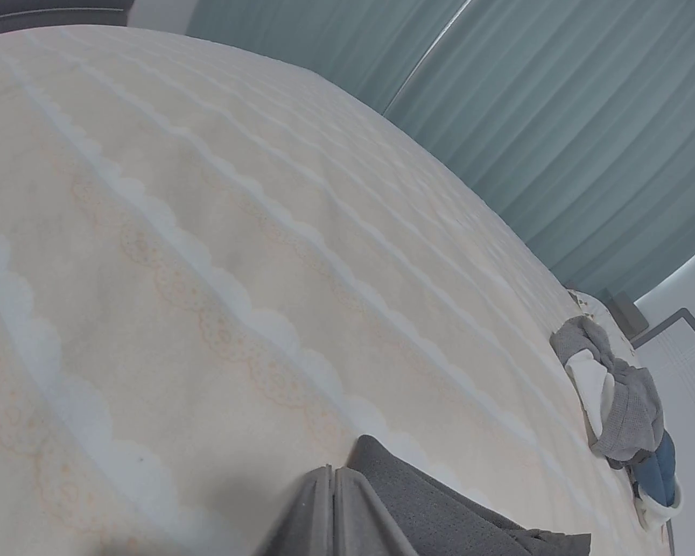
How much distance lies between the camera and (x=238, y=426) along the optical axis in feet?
0.271

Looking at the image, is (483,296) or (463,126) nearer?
(483,296)

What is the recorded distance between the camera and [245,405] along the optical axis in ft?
0.293

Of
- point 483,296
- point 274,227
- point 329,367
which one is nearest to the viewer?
point 329,367

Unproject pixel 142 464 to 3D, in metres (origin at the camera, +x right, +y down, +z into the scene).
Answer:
(-0.061, 0.052, 0.058)

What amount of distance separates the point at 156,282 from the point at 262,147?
7.45 inches

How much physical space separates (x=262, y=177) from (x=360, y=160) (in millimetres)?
212

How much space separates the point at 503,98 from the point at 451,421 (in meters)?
1.554

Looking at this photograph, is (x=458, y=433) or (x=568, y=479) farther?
(x=568, y=479)

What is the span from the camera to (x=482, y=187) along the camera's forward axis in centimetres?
136.4

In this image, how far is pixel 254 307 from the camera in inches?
4.81

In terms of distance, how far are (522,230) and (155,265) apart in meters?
1.625

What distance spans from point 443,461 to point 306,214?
17.9 centimetres

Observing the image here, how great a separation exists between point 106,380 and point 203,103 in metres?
0.301

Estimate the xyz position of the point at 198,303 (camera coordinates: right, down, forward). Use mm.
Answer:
(-62, 9, 107)

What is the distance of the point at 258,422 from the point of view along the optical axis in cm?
8.8

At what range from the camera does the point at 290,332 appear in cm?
12.4

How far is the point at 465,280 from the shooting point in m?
0.296

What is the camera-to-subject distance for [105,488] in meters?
0.047

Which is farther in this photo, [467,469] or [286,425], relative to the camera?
[467,469]

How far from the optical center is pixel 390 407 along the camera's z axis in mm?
125

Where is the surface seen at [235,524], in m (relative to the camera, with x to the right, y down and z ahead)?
(-0.034, 0.073, 0.059)

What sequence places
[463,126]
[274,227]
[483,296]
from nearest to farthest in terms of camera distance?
[274,227] → [483,296] → [463,126]
